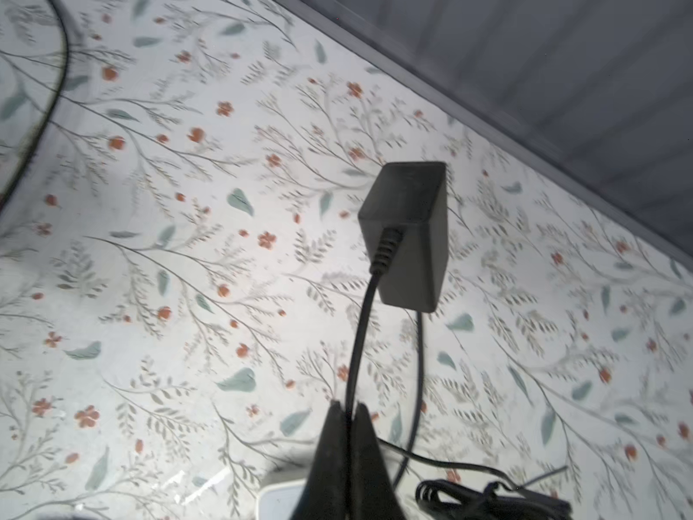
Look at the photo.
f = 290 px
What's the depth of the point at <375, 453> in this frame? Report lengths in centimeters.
7.3 centimeters.
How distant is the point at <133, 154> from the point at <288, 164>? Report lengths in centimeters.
15.0 centimeters.
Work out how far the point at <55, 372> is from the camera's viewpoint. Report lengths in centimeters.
24.9 centimeters.
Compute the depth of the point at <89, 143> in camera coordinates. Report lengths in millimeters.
285 millimeters.
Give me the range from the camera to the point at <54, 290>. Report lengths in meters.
0.259 meters.
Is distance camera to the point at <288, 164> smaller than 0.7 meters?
Yes.
